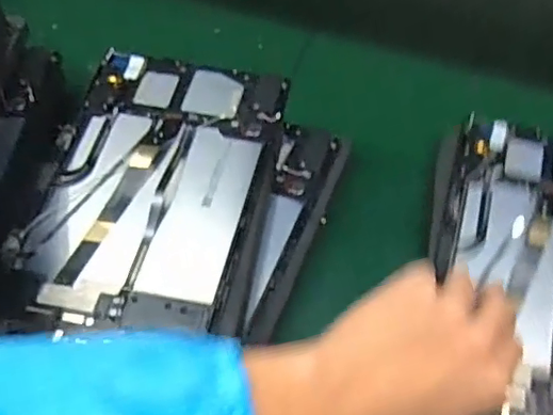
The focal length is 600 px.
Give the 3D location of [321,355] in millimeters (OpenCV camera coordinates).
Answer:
(21, 70, 280)

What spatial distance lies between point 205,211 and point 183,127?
75 mm

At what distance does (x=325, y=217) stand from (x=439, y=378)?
183 mm

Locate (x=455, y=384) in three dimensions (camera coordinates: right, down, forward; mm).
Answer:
(90, 89, 290)

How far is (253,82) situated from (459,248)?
0.662 ft

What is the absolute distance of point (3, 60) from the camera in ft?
1.489

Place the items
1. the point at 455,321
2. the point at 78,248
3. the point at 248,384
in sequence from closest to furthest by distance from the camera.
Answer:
the point at 248,384 → the point at 455,321 → the point at 78,248

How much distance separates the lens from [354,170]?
1.574ft

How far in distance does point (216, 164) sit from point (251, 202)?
39 mm

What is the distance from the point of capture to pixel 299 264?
43.2 centimetres

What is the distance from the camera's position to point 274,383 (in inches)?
10.57

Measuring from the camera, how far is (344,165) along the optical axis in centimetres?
47.2

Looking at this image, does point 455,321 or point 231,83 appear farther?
point 231,83

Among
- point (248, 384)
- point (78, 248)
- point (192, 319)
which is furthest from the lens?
point (78, 248)

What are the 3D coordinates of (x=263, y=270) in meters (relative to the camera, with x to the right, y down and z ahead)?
(-0.008, 0.044, 0.417)

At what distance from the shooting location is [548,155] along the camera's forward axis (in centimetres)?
45.8

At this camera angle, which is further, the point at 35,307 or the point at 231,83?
the point at 231,83

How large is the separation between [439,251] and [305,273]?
0.098 metres

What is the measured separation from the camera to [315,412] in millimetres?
270

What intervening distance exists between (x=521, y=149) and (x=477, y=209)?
68 mm

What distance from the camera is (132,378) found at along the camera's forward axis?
24.2cm

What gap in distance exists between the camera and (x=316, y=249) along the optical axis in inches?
17.35

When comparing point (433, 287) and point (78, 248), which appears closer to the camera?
point (433, 287)
